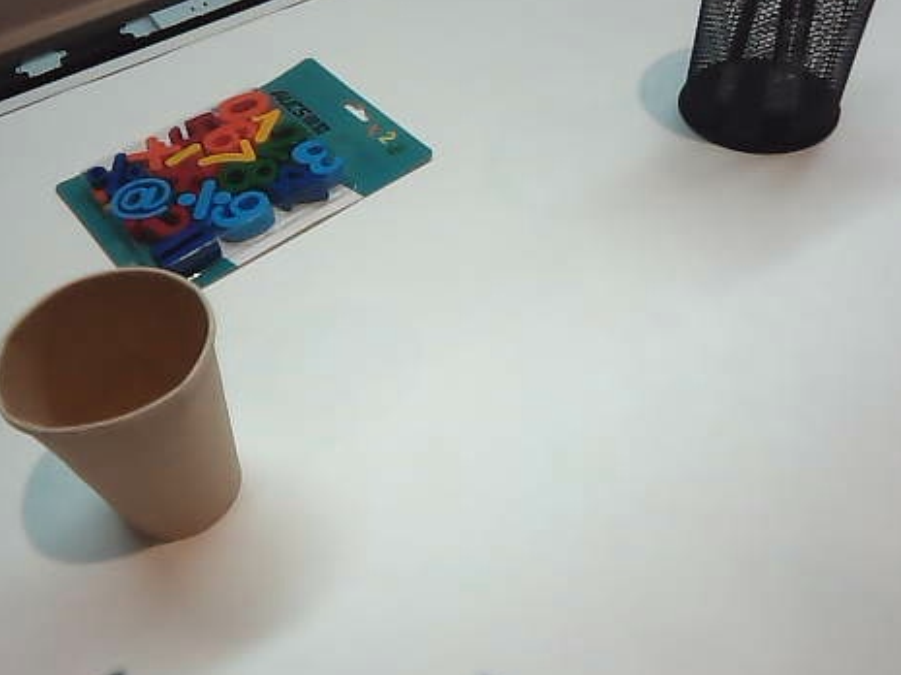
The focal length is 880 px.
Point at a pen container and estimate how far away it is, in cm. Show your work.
Pixel: (791, 16)
Edge pixels: (699, 7), (862, 32)
Span in the image = √((862 - 699)² + (32 - 7)²) = 165 px
True span ≈ 7.6 cm
Distance = focal length × true span / span in the image = 880 × 7.6 / 165 = 40.5 cm
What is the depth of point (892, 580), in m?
0.31
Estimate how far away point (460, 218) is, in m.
0.46
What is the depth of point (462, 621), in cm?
32.2
